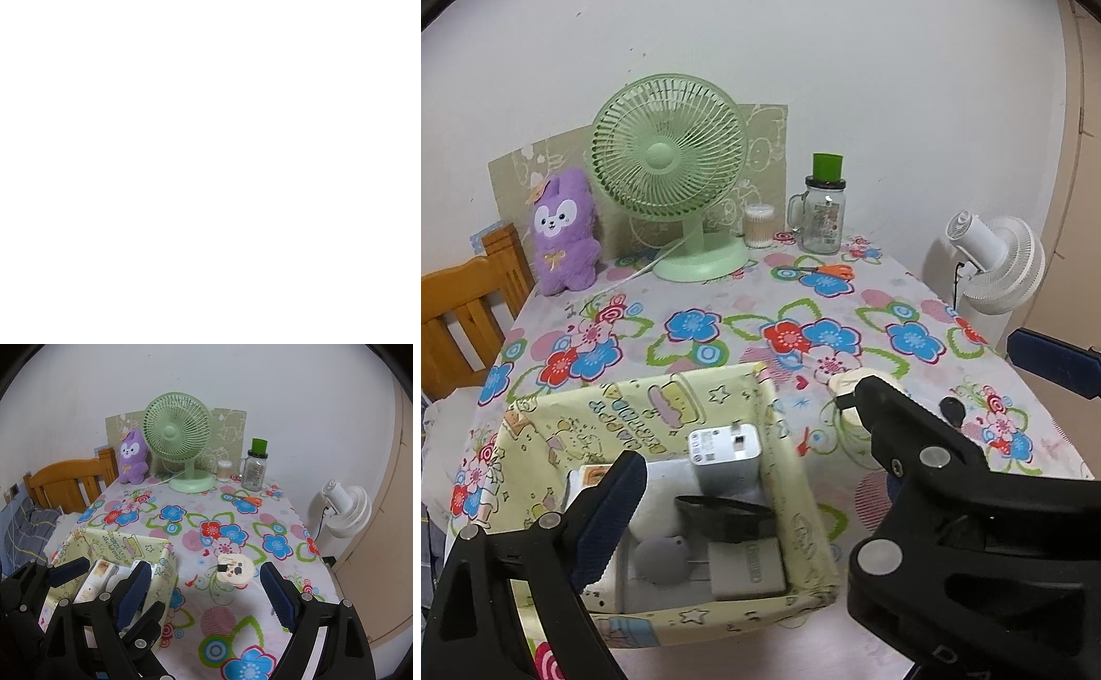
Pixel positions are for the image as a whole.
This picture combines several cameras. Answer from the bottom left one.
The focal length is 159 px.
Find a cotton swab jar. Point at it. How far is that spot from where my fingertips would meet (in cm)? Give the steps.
Where the fingertips would meet: at (206, 564), depth ≈ 12.9 cm
Cotton swab jar: at (223, 470), depth ≈ 57.3 cm
Forward = object depth - fingertip depth = 57.3 - 12.9 = 44.4 cm
Right of the fingertips ≈ 7.0 cm
Down from the fingertips ≈ -22.4 cm
Distance = √(forward² + right² + down²) = √(44.4² + 7.0² + (-22.4)²) = 50.2 cm
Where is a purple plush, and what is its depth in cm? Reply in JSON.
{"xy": [133, 460], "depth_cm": 52.1}
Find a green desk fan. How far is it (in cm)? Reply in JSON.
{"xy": [181, 442], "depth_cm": 38.2}
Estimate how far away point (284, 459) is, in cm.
59.9
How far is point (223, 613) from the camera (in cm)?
22.8
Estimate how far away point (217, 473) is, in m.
0.59
